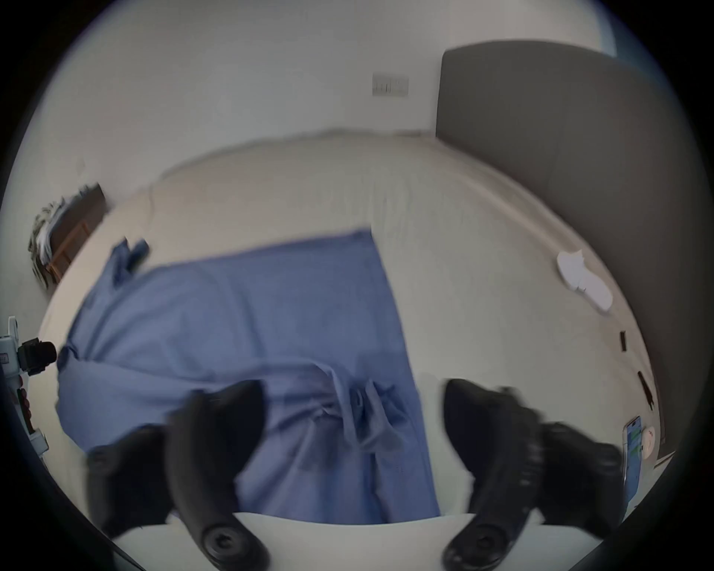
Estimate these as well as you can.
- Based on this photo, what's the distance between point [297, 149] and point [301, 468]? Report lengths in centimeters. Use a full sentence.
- The segment joining point [297, 149] and point [301, 468] has a length of 86.0 cm.
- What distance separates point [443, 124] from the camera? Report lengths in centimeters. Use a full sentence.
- From the viewpoint of this photo, point [443, 124] is 76.6 cm away.
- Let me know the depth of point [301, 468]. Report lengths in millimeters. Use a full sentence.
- Point [301, 468] appears at a camera distance of 122 mm.
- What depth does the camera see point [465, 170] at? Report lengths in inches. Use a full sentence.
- Along the camera's viewing axis, point [465, 170] is 20.4 in out.
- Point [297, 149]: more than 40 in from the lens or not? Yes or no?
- no
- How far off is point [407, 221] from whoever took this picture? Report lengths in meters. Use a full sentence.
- The z-distance from the camera to point [407, 221] is 0.322 m.
